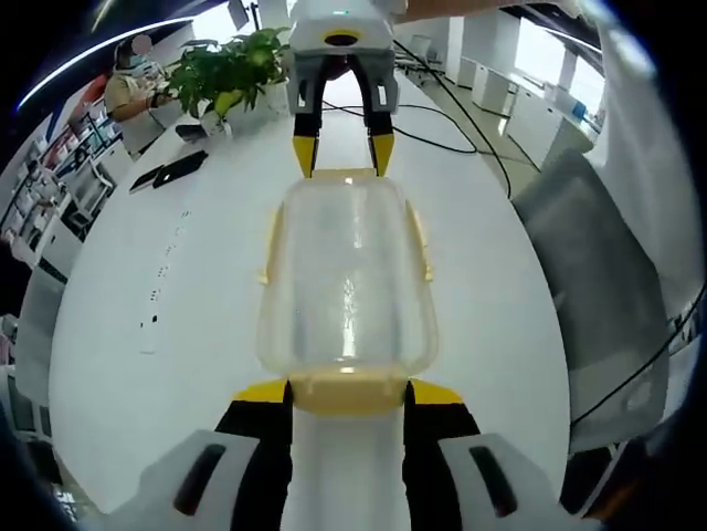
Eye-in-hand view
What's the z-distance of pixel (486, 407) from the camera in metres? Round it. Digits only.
0.19
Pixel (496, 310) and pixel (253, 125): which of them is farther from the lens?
pixel (253, 125)
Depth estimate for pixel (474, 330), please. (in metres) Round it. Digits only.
0.24
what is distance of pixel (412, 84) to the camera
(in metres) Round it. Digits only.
0.69
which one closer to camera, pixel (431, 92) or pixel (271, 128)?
pixel (271, 128)
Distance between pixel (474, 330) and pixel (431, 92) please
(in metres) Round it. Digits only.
3.99
